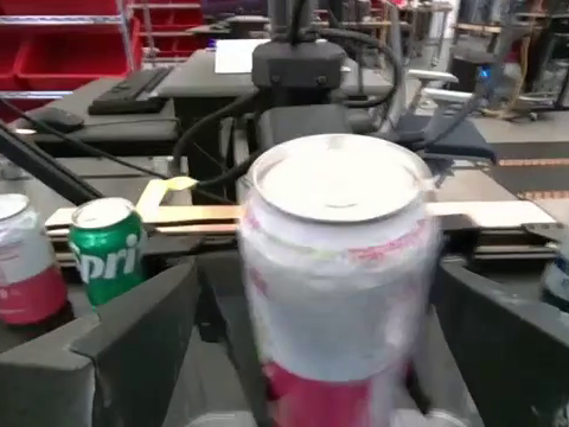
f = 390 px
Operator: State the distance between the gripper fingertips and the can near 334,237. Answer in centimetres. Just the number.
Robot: 1.3
